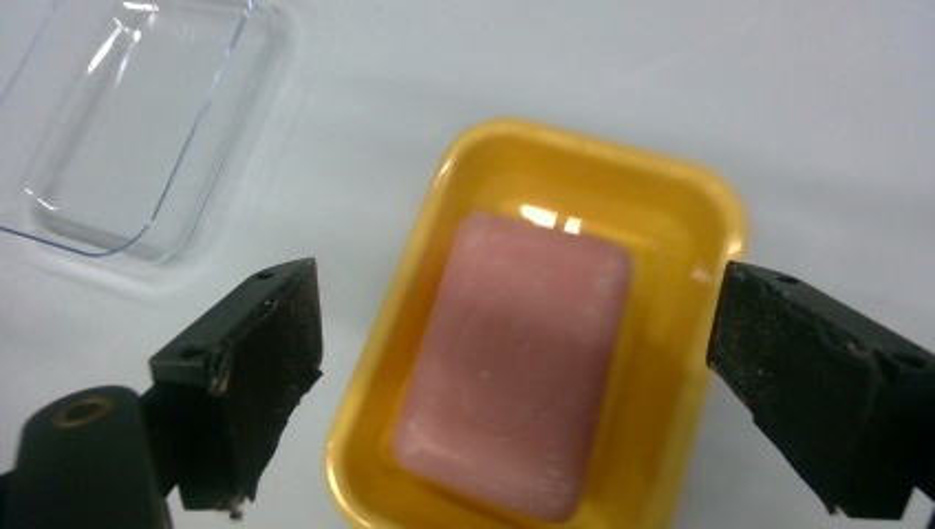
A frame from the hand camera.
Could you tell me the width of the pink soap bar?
About 50 millimetres.
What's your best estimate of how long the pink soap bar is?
around 75 millimetres
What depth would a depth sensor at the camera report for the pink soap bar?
Estimated at 126 millimetres.
